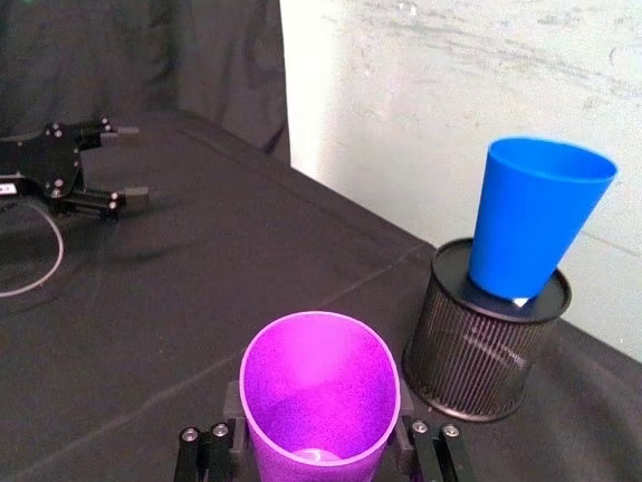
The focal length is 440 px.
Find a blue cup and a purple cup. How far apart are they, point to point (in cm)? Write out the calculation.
Blue cup: at (544, 186), depth ≈ 21.7 cm
Purple cup: at (321, 396), depth ≈ 17.7 cm
Gap in the image plane ≈ 14.6 cm
Depth gap = 21.7 - 17.7 = 4.0 cm
Distance = √(gap in the image plane² + depth gap²) = √(14.6² + 4.0²) = 15.1 cm
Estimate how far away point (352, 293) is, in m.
0.415
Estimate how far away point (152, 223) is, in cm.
50.8
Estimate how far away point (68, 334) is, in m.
0.361
